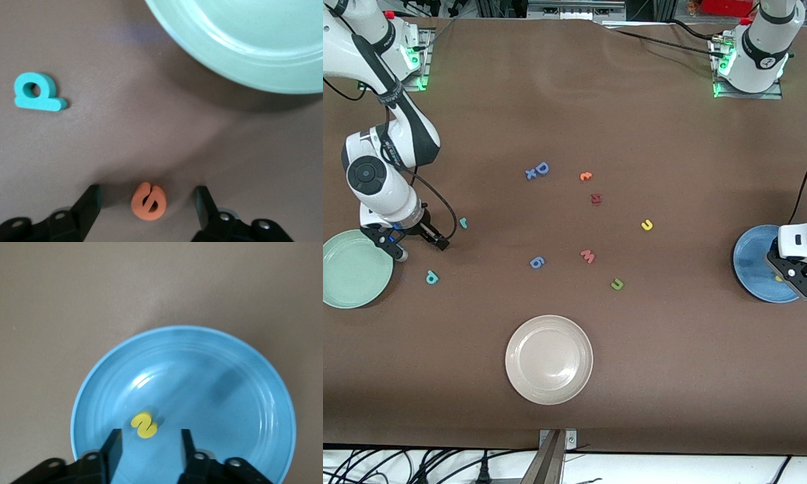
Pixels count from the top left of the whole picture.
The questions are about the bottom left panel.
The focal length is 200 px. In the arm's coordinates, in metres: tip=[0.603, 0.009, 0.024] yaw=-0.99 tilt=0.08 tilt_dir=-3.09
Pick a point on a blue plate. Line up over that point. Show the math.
Blue plate: pixel (227, 387)
Going straight down, the gripper lands at: (152, 429)
Error right in the image ≈ 0.070 m
Error up in the image ≈ 0.037 m
Image right, in the arm's axes = (cos(yaw), sin(yaw)) = (cos(-0.99), sin(-0.99)) = (0.549, -0.836)
Image up, in the arm's axes = (-sin(yaw), cos(yaw)) = (0.836, 0.549)
Move = error right × image right + error up × image up = 0.070 × (0.549, -0.836) + 0.037 × (0.836, 0.549) = (0.069, -0.038) m
New position = tip + move = (0.603, 0.009) + (0.069, -0.038) = (0.672, -0.029) m
Length of the move = √(0.069² + (-0.038)²) = 0.079 m
Lined up already (within 0.02 m)? 0.079 ≥ 0.02, so no
